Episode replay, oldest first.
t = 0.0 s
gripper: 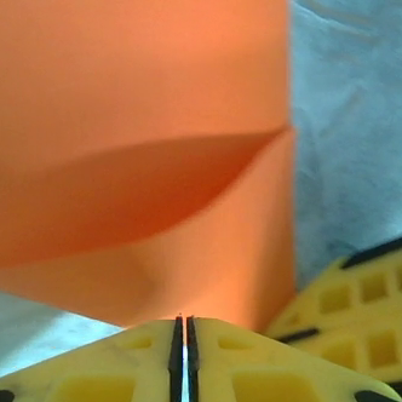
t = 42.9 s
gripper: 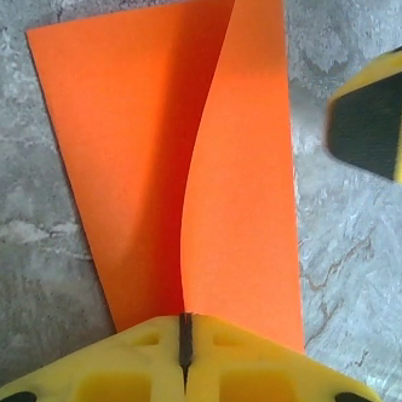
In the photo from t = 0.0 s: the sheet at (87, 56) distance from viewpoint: 0.092m
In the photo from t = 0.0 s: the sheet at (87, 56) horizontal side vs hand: left
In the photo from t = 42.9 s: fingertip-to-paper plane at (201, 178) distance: 0.034m
